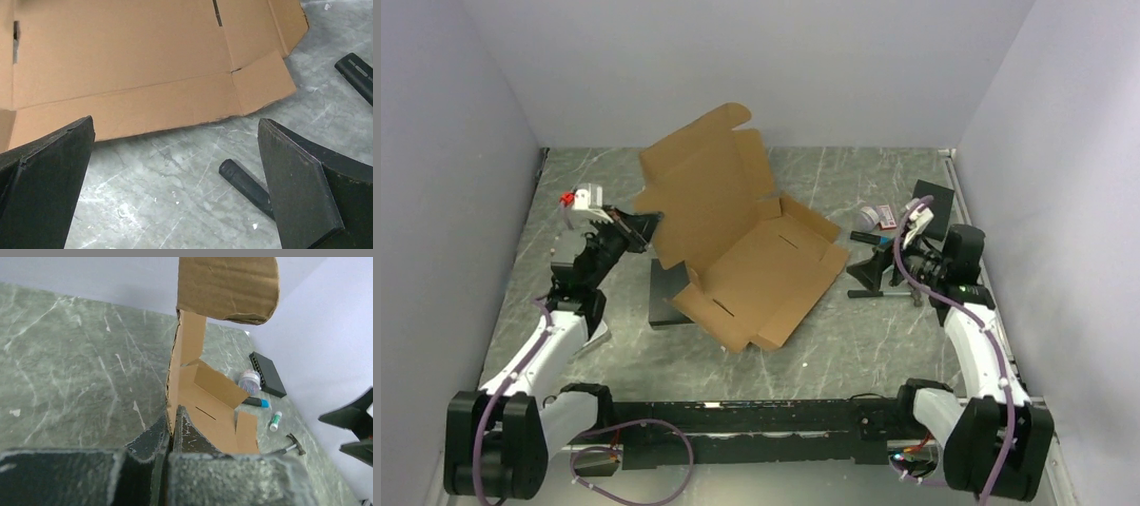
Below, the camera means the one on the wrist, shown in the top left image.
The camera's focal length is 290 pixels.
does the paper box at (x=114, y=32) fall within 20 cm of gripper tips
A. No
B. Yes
A. No

